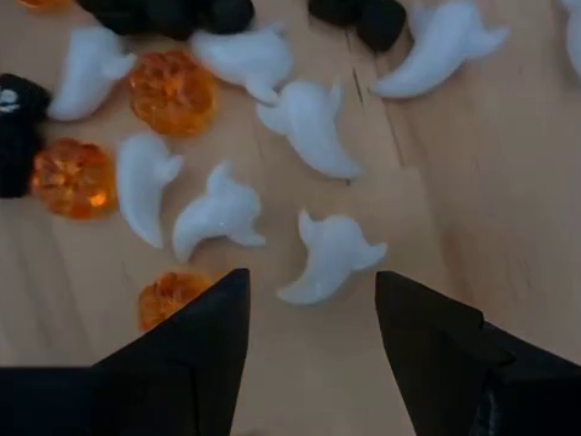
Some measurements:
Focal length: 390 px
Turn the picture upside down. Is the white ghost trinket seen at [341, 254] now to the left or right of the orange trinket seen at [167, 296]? left
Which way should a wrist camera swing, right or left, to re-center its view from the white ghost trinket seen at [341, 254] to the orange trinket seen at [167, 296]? left
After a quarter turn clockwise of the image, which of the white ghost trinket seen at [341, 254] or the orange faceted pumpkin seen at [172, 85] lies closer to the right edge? the orange faceted pumpkin
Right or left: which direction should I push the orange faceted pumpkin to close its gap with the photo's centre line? right
